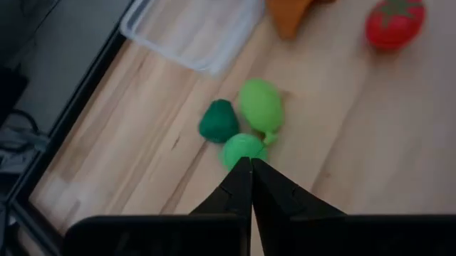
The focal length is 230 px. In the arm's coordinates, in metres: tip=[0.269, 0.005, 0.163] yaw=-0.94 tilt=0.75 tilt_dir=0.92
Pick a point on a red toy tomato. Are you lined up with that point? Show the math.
Red toy tomato: pixel (395, 20)
Spot straight below the gripper: (277, 198)
Gap right in the picture ≈ 0.136 m
Gap up in the picture ≈ 0.168 m
Picture right, in the arm's axes = (cos(yaw), sin(yaw)) = (cos(-0.94), sin(-0.94)) = (0.590, -0.808)
Picture up, in the arm's axes = (-sin(yaw), cos(yaw)) = (0.808, 0.590)
Move = gap right × picture right + gap up × picture up = 0.136 × (0.590, -0.808) + 0.168 × (0.808, 0.590) = (0.216, -0.011) m
Goal = tip + move = (0.269, 0.005) + (0.216, -0.011) = (0.485, -0.006) m
Distance to move = √(0.216² + (-0.011)²) = 0.216 m
Lined up (within 0.02 m)? 0.216 ≥ 0.02, so no
